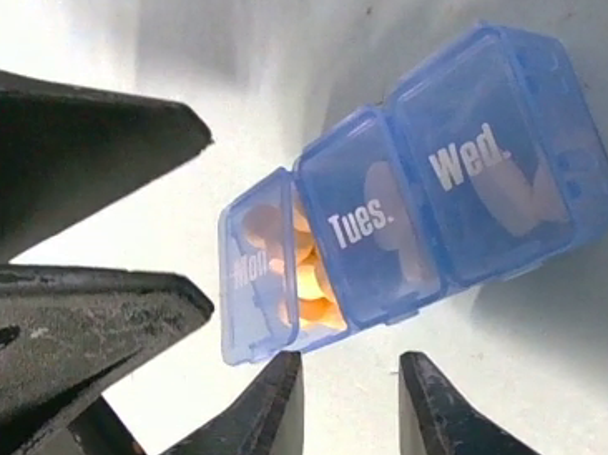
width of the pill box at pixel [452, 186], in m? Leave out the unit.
0.039
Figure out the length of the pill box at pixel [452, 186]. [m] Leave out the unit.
0.083
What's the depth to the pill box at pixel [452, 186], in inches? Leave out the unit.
4.7
